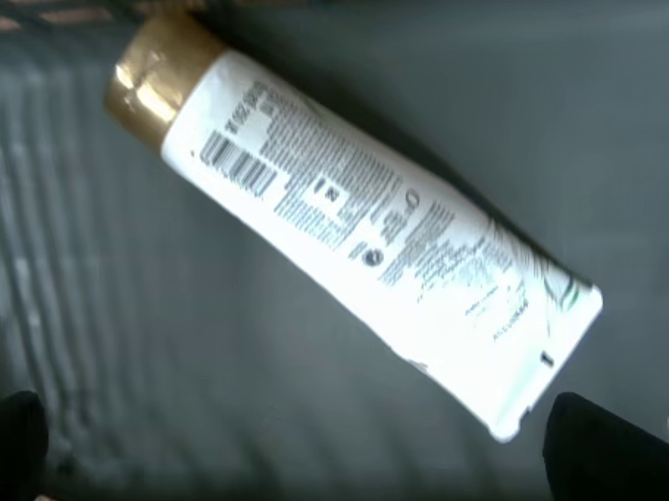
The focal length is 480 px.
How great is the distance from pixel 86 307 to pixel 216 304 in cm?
6.6

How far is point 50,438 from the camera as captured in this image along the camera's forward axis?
8.9 cm

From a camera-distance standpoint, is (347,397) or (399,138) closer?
(399,138)

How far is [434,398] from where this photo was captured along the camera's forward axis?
23.1 centimetres

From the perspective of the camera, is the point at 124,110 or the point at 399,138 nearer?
the point at 124,110

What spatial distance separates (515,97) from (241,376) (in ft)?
0.564

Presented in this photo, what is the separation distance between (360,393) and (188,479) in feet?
0.329

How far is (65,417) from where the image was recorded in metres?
0.233

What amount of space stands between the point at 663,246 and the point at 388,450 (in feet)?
0.497

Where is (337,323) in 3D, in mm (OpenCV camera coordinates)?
(1, 34, 221)

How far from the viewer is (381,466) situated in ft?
0.781

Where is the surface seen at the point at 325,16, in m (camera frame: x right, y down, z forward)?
(-0.004, -0.093, 0.190)

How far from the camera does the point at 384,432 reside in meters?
0.235

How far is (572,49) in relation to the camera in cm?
19.4

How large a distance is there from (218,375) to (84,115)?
5.28 inches

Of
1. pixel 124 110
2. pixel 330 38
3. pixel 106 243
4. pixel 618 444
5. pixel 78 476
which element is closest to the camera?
pixel 618 444

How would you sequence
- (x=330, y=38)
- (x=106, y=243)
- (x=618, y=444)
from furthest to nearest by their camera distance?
(x=106, y=243), (x=330, y=38), (x=618, y=444)

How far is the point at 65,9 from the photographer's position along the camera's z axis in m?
0.170

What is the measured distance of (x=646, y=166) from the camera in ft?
0.675

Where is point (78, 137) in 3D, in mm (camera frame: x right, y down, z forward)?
(-113, -50, 200)

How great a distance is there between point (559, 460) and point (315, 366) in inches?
5.71

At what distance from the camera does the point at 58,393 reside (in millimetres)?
231

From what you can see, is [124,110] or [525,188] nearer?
[124,110]
